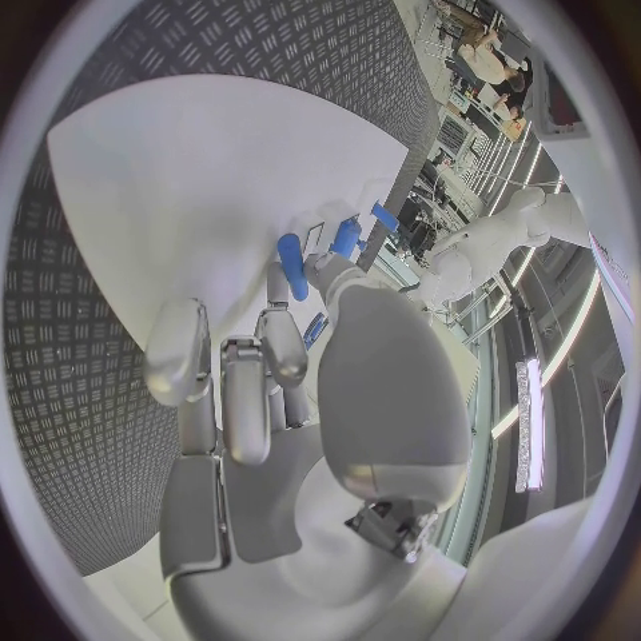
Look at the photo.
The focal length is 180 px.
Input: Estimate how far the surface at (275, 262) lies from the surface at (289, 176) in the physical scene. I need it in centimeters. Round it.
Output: About 5 cm
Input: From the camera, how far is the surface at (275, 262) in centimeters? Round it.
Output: About 12 cm
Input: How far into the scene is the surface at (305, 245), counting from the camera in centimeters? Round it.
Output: About 12 cm
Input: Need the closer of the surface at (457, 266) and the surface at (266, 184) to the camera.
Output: The surface at (266, 184)
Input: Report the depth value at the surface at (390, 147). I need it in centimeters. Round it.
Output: About 17 cm
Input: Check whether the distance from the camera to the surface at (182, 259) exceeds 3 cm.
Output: Yep
